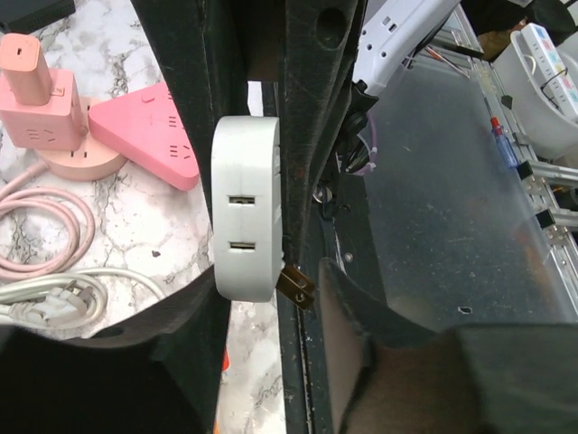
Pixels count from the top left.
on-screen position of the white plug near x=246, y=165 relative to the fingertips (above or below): above
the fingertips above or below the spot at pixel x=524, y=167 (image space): below
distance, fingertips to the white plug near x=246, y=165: 0.066 metres
